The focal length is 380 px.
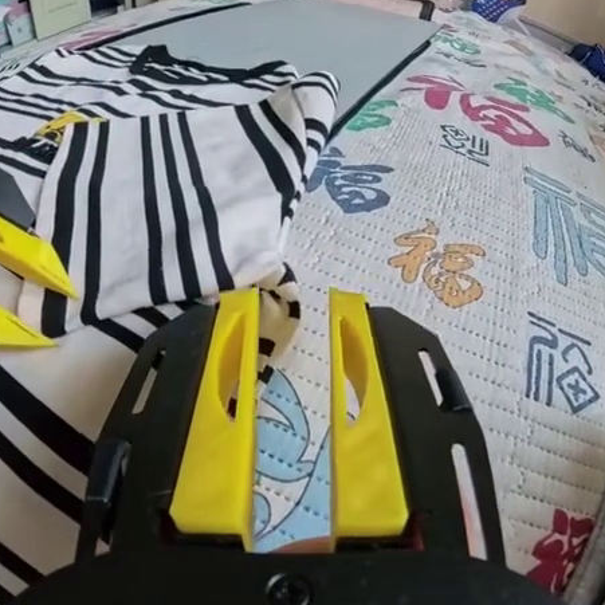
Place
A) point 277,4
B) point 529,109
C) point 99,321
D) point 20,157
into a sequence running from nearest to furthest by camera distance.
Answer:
point 99,321, point 20,157, point 529,109, point 277,4

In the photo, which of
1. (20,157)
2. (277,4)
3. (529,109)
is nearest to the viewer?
(20,157)

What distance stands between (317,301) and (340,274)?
0.120 feet

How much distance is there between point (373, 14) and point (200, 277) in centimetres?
141.7

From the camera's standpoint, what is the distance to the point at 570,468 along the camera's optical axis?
232mm

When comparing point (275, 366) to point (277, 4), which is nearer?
point (275, 366)

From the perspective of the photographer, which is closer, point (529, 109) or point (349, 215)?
point (349, 215)

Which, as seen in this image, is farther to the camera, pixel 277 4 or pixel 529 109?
pixel 277 4

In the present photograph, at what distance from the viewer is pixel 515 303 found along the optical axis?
1.071ft

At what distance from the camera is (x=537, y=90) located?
0.834 meters

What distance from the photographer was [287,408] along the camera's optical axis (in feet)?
0.825

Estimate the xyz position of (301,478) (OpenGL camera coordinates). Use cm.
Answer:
(-0.1, -11.1, -22.4)

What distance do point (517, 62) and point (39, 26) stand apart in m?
3.634

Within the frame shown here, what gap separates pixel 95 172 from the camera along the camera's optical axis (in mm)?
352

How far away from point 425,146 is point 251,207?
0.297 meters

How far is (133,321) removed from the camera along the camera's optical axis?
27.0 centimetres

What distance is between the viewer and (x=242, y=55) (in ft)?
2.120

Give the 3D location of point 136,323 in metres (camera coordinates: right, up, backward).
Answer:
(-0.126, -0.016, -0.268)

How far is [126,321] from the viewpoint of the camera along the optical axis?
0.884 feet

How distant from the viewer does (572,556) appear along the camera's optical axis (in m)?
0.190

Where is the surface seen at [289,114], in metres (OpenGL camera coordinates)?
(-0.016, 0.228, -0.426)

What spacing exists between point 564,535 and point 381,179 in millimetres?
392

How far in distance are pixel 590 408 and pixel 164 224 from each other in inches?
16.16
